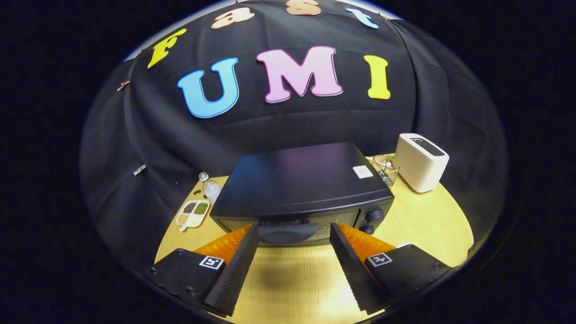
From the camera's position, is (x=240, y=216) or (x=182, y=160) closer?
(x=240, y=216)

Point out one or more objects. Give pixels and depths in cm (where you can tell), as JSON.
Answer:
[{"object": "table", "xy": [427, 220]}, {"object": "small wire rack", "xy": [386, 168]}, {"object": "closed toaster oven", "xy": [299, 184], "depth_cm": 25.2}, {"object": "bottle", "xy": [209, 186], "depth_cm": 37.7}, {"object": "divided tray", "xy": [192, 213], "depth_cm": 45.0}, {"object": "door handle", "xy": [288, 233], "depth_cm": 18.5}]

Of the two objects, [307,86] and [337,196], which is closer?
[337,196]

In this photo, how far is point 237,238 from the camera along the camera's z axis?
0.111m

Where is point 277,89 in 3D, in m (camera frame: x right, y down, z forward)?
(-0.066, -0.387, 0.550)

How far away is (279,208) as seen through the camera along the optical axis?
8.32 inches

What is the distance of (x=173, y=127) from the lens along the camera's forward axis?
23.01 inches

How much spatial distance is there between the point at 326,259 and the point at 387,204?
0.650 feet

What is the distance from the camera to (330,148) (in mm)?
352

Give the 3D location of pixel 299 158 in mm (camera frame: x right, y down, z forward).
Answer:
(15, -25, 330)

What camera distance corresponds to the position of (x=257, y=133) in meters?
0.673

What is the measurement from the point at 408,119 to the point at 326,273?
95.5 centimetres

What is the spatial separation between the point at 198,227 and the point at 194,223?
23mm

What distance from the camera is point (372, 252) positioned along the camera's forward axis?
0.253 feet

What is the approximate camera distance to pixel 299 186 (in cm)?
24.8

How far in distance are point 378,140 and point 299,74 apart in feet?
1.841

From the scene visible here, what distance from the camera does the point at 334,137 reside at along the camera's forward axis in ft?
2.268

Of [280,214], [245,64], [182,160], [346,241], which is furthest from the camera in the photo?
[182,160]
